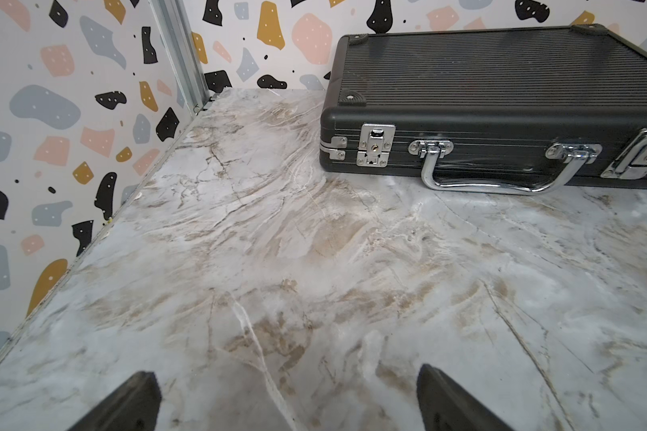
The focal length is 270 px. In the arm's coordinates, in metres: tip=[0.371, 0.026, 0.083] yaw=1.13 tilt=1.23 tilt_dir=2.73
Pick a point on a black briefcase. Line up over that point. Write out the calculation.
Black briefcase: pixel (490, 85)
Where the gripper would land: (300, 426)
Offset right in the image ≈ 0.182 m
Offset up in the image ≈ 0.223 m
Image right, in the arm's axes = (cos(yaw), sin(yaw)) = (cos(1.13), sin(1.13)) = (0.427, 0.904)
Image up, in the arm's axes = (-sin(yaw), cos(yaw)) = (-0.904, 0.427)
Move = offset right × image right + offset up × image up = 0.182 × (0.427, 0.904) + 0.223 × (-0.904, 0.427) = (-0.124, 0.260) m
Target = tip + move = (0.371, 0.026) + (-0.124, 0.260) = (0.247, 0.286) m
Distance to move = √((-0.124)² + 0.260²) = 0.288 m
Lined up before moving (within 0.02 m)? 0.288 ≥ 0.02, so no
